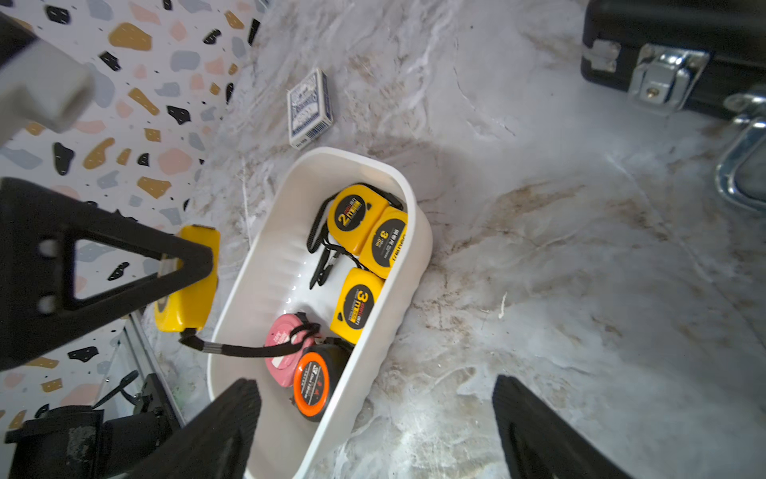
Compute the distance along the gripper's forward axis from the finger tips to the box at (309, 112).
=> About 33 centimeters, forward only.
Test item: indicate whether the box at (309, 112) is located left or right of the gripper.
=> Hmm, left.
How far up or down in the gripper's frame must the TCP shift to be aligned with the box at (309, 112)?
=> It's 7 centimeters up in the gripper's frame.
